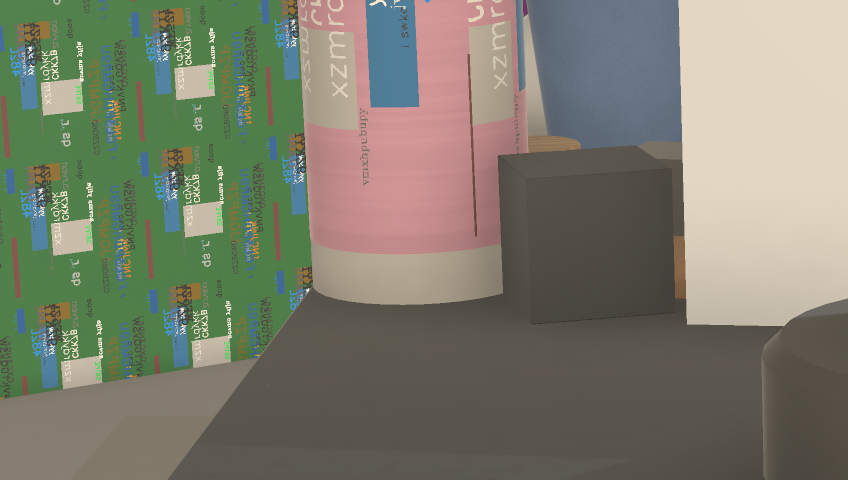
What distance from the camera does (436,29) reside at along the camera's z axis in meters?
0.776

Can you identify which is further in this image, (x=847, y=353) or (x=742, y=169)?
(x=742, y=169)

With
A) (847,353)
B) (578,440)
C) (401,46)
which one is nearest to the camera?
(847,353)

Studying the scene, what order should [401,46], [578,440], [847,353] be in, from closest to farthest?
[847,353] < [578,440] < [401,46]

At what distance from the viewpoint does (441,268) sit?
0.790m

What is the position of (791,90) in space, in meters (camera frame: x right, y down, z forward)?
(0.099, -0.040, 0.733)

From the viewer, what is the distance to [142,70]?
448.0 centimetres

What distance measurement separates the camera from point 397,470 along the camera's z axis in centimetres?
62.6

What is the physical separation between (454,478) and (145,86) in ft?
12.826

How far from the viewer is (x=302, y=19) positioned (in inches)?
31.41

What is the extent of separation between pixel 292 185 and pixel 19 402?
59.8cm

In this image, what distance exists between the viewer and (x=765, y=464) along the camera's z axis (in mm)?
590

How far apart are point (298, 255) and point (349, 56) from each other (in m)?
3.887

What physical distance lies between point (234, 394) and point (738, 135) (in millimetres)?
155

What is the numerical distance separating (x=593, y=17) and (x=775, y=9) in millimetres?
204

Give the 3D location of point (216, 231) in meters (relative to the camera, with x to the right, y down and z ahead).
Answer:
(-0.349, -0.014, 4.586)

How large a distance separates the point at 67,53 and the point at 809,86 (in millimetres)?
3757

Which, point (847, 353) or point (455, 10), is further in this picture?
point (455, 10)

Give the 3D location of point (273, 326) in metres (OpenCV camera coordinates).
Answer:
(-0.257, 0.148, 4.663)

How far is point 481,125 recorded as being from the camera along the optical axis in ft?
2.583

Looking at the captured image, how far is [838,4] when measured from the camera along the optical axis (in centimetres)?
72.5

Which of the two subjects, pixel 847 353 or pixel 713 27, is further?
pixel 713 27

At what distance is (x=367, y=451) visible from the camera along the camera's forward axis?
0.643m
